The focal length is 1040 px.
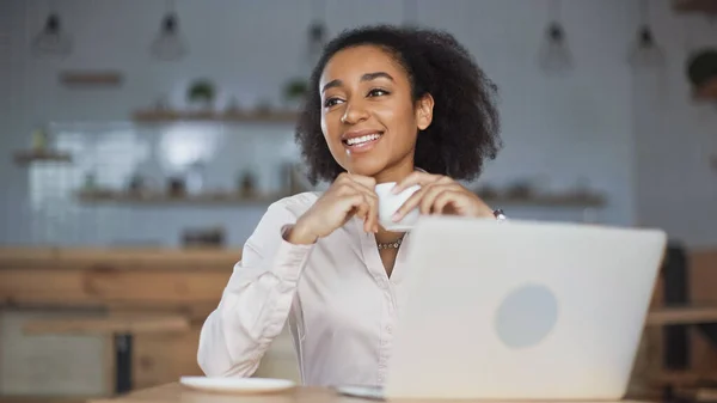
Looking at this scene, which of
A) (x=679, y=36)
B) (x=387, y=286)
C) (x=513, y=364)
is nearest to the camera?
(x=513, y=364)

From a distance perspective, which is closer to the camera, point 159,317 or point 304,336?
point 304,336

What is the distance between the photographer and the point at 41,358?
192 inches

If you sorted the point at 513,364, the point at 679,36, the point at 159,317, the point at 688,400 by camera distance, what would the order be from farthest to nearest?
the point at 679,36 > the point at 688,400 > the point at 159,317 > the point at 513,364

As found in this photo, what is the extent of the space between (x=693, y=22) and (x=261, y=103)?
2.91 metres

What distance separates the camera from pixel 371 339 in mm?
1656

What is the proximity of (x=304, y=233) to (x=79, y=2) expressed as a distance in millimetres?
6272

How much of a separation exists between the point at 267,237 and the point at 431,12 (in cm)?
583

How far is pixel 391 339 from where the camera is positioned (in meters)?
1.64

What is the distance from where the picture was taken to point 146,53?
7102 millimetres

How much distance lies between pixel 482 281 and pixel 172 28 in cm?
575

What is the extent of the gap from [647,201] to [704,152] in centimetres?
54

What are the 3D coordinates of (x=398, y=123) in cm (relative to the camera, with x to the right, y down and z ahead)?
(7, -13, 174)

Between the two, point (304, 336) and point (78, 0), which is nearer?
point (304, 336)

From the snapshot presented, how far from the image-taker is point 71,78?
6.97 meters

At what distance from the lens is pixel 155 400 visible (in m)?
1.02

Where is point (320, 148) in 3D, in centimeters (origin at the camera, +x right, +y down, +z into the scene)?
(-7, -10, 203)

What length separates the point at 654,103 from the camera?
273 inches

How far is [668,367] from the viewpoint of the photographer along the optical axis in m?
4.70

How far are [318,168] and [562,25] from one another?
5.52 metres

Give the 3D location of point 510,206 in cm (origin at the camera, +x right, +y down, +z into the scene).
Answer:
(104, 3, 711)

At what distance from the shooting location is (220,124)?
281 inches

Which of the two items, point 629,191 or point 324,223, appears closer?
point 324,223
